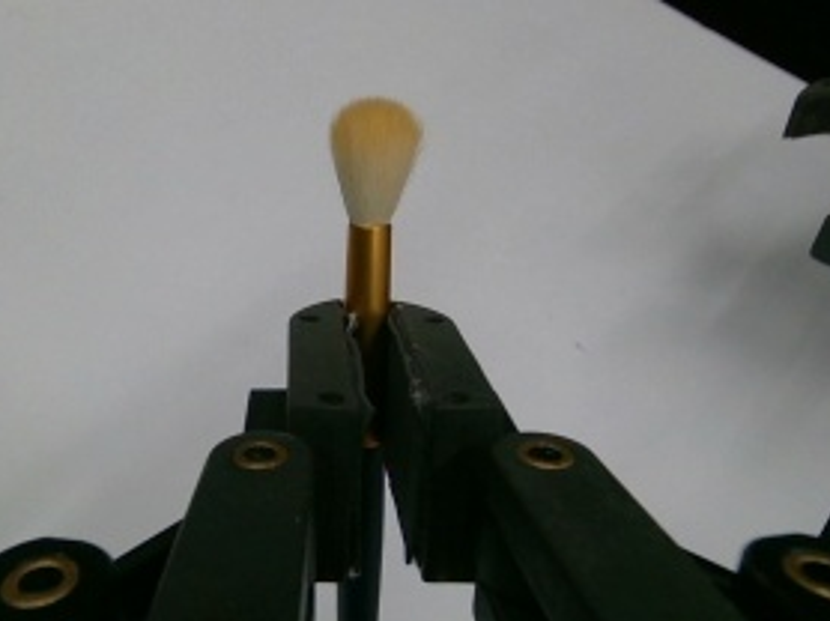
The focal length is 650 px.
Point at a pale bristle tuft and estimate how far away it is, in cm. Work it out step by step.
Position in the image: (374, 132)
Endpoints: (376, 100), (376, 225)
Apparent size = 225 − 100 = 125 px
Physical size ≈ 1.6 cm
Depth = focal length × physical size / apparent size = 650 × 1.6 / 125 = 8.3 cm
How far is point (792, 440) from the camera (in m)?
0.285
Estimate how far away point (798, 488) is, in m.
0.274
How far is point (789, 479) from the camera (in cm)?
27.5
